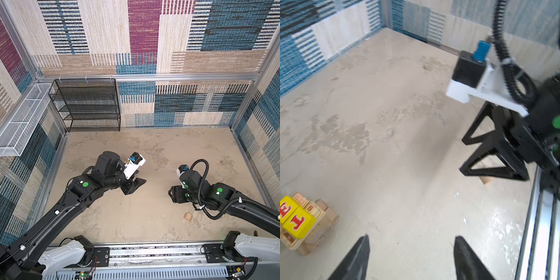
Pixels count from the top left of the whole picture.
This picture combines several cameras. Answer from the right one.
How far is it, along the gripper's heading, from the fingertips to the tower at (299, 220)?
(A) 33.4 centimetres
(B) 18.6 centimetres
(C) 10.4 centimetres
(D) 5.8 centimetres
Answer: (C)
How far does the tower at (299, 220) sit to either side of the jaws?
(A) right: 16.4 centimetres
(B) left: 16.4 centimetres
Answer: (B)
